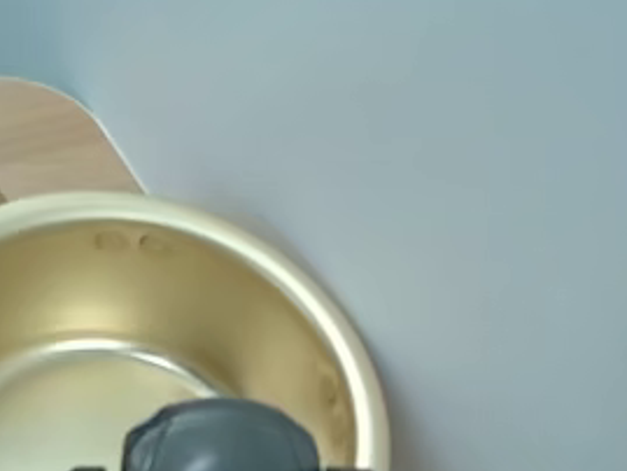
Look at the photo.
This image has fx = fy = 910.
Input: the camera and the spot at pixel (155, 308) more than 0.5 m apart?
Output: Nope
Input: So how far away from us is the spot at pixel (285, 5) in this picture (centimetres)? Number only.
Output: 29.9
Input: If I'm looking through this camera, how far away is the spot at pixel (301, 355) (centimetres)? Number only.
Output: 31.2
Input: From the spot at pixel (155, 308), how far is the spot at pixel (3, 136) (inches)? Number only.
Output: 5.3
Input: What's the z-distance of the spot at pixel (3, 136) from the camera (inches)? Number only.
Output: 16.5
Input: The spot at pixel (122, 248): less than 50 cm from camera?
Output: Yep
